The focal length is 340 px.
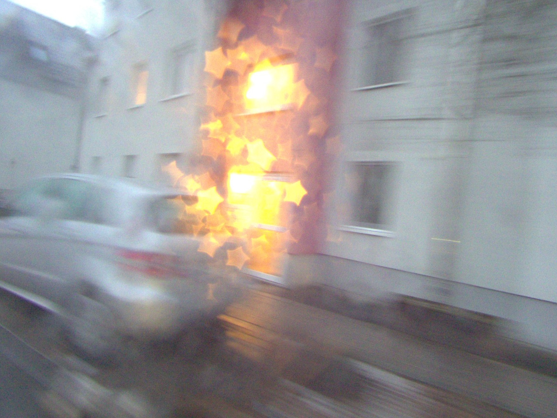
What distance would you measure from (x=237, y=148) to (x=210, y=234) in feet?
16.0

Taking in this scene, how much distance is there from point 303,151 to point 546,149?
12.6ft

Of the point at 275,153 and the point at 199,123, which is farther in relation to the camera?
the point at 199,123

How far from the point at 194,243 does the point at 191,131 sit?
18.8ft

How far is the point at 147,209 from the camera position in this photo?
3.11 metres

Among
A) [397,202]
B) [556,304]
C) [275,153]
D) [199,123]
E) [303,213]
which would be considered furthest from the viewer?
[199,123]

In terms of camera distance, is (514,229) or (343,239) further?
(343,239)

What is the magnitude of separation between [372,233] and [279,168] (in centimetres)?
226

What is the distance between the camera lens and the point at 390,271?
6.18 m

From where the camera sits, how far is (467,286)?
5.27 m

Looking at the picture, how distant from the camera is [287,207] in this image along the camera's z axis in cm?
684

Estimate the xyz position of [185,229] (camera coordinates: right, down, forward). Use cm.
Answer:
(-86, 18, 321)

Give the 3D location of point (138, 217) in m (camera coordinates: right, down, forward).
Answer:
(-1.21, 0.08, 3.04)

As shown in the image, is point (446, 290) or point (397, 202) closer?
point (446, 290)

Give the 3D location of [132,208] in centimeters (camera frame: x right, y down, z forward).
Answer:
(-129, -1, 313)

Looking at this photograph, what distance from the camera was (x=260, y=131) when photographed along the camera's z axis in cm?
751

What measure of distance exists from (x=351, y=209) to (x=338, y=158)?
1.07m

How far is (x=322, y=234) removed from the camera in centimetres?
717

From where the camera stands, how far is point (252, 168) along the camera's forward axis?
25.0ft

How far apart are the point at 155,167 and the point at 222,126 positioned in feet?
8.58

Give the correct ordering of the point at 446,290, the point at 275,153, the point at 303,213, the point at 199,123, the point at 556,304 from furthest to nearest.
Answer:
1. the point at 199,123
2. the point at 275,153
3. the point at 303,213
4. the point at 446,290
5. the point at 556,304

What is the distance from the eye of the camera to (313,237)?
6943mm

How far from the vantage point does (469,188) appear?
5334 millimetres
